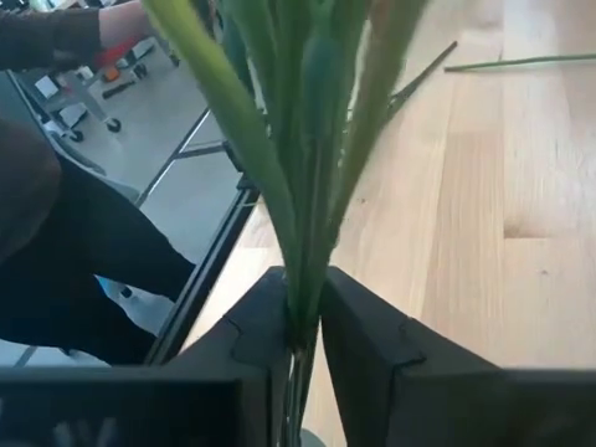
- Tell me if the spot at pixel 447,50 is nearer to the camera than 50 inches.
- Yes.
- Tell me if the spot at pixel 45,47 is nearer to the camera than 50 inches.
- Yes.
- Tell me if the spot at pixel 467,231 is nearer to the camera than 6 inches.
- No.
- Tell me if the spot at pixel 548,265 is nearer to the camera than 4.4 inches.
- No.
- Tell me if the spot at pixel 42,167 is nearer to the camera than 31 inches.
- Yes.
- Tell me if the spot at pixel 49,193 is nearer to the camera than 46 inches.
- Yes.
